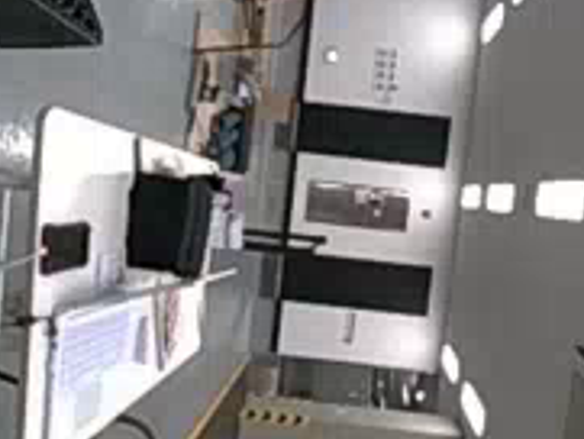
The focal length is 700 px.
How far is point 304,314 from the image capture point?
9069 mm

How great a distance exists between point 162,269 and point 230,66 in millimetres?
4106

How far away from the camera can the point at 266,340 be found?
903.7 cm

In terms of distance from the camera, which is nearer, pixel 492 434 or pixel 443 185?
pixel 492 434

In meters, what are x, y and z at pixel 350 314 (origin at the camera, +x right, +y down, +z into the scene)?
(0.779, 1.249, 9.064)

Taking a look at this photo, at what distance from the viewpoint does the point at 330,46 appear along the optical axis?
8.91 m

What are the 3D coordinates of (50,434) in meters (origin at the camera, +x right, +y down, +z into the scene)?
(-0.393, 0.354, 1.170)

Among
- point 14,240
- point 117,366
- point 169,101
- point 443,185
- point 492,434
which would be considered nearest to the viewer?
point 117,366

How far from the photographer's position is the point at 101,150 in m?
1.32

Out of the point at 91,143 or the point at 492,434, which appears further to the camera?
the point at 492,434

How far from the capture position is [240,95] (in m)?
5.61

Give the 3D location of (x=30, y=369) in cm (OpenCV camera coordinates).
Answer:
(-39.5, 23.1, 109.7)

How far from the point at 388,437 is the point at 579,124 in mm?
4216

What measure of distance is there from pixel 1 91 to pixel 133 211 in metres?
1.11

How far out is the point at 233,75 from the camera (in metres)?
5.47

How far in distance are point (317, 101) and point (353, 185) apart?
1.15 m

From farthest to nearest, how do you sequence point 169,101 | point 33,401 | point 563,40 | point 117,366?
1. point 563,40
2. point 169,101
3. point 117,366
4. point 33,401

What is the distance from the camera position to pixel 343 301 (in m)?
9.06

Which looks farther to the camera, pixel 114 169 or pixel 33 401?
pixel 114 169

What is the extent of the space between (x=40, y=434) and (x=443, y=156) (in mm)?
8245

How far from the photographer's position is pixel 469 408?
7.17 m

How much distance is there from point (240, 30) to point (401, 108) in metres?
3.83

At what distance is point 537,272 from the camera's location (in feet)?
17.68
